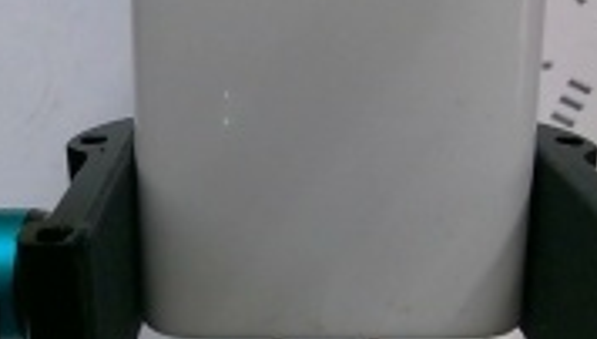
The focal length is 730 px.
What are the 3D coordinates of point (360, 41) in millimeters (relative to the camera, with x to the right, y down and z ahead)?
(7, -15, 89)

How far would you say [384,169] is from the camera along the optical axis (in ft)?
0.302

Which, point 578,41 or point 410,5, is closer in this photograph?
point 410,5

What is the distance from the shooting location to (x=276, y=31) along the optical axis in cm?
8.8

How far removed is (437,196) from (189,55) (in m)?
0.036

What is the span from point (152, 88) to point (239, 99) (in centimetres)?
1.1

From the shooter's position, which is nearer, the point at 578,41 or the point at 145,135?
the point at 145,135

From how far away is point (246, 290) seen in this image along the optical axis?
0.311 feet

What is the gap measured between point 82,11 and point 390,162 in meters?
0.226

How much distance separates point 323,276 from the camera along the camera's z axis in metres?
0.095

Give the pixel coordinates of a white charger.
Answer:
(330,119)

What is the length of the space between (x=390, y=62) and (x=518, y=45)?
16 mm

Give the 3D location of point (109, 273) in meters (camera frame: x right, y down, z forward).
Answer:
(-0.022, 0.012, 0.083)

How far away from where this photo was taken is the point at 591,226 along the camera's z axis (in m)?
0.084

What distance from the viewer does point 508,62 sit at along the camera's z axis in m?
0.090

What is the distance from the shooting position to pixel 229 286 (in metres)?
0.095

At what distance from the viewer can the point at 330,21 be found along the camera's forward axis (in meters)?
0.088
